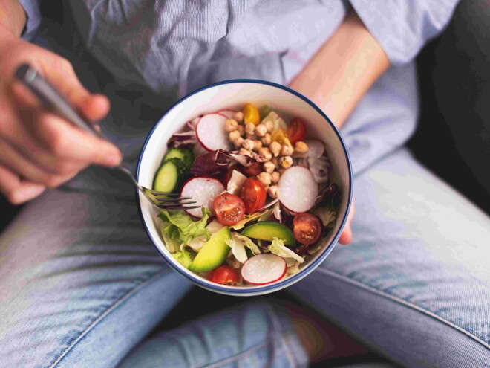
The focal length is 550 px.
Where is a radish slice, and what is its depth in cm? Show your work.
Location: (298, 189)
Opposite edges: (295, 166), (300, 212)
Size in pixels = √((300 - 295)² + (212 - 166)²) = 46 px
Physical size ≈ 3.8 cm
Depth = focal length · physical size / size in pixels = 550 · 3.8 / 46 = 45.4 cm
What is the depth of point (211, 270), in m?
0.427
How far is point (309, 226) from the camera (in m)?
0.425
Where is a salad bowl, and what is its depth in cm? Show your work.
Location: (234, 102)
Opposite edges: (145, 142), (351, 191)
Size in pixels = √((351 - 145)² + (191 - 142)²) = 212 px
Physical size ≈ 17.0 cm
Depth = focal length · physical size / size in pixels = 550 · 17.0 / 212 = 44.1 cm
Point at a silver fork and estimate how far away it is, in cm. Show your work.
Location: (79, 122)
Opposite edges: (17, 68), (192, 208)
Size in pixels = √((192 - 17)² + (208 - 68)²) = 224 px
Physical size ≈ 13.4 cm
Depth = focal length · physical size / size in pixels = 550 · 13.4 / 224 = 32.9 cm
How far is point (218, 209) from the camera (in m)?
0.424
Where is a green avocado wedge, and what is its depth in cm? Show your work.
Location: (269, 232)
Opposite edges: (244, 228), (293, 236)
Size in pixels = √((293 - 244)² + (236 - 228)²) = 50 px
Physical size ≈ 3.8 cm
Depth = focal length · physical size / size in pixels = 550 · 3.8 / 50 = 41.8 cm
